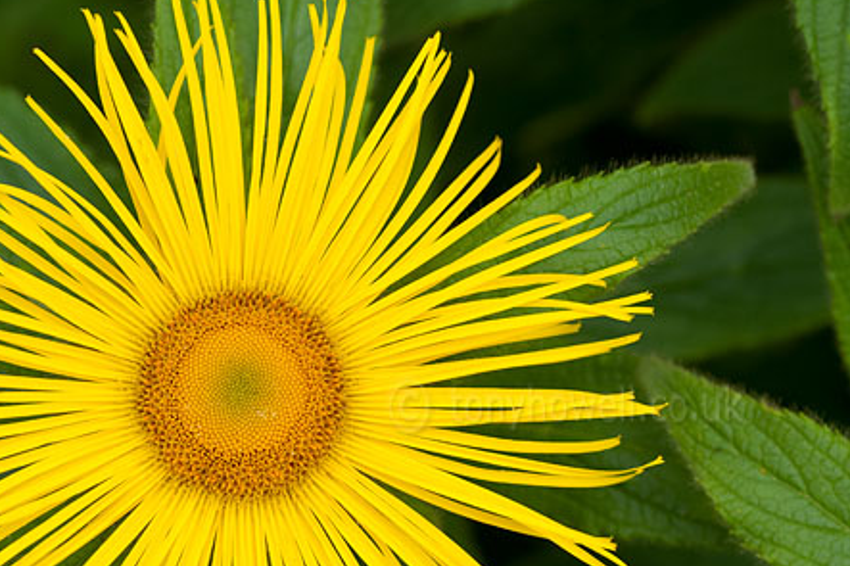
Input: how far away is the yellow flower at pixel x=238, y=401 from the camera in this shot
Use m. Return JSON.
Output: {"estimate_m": 0.220}
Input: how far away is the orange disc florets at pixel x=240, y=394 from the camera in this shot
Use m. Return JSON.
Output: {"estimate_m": 0.219}
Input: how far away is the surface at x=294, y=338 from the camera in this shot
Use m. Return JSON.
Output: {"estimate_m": 0.223}
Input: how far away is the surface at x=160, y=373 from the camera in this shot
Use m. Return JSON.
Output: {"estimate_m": 0.224}
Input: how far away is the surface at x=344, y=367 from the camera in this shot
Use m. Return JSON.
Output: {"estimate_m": 0.221}
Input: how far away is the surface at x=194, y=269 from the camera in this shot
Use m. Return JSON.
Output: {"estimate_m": 0.219}
